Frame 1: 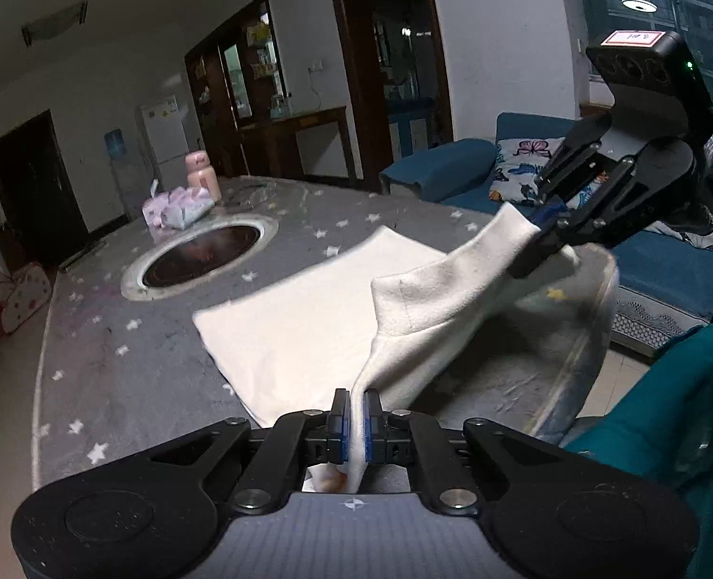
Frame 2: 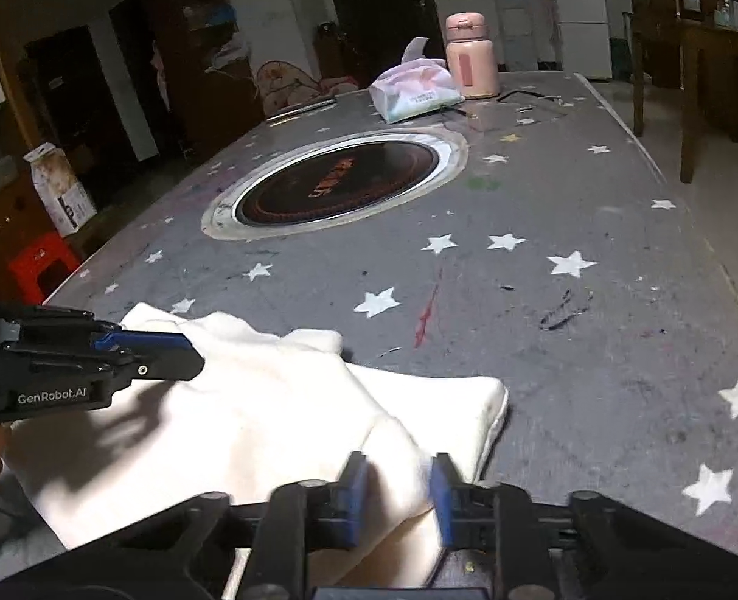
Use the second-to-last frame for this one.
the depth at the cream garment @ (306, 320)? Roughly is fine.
0.35 meters.

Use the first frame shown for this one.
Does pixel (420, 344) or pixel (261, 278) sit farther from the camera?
Pixel (261, 278).

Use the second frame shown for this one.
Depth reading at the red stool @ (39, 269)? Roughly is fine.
1.64 meters.

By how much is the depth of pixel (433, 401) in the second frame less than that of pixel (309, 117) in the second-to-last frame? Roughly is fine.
2.19 meters.

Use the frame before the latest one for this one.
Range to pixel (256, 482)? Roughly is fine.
0.06 meters.

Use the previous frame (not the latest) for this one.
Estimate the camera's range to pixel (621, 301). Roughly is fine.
0.92 meters.

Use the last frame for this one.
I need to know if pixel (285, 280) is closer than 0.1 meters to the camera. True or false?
False.

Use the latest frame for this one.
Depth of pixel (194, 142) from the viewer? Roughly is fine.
3.66 meters.

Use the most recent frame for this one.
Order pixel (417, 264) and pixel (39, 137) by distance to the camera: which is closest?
Pixel (417, 264).

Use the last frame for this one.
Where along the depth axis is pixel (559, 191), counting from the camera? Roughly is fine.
0.35 meters.

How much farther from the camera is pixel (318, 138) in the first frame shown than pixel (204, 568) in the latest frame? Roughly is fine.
2.85 meters.

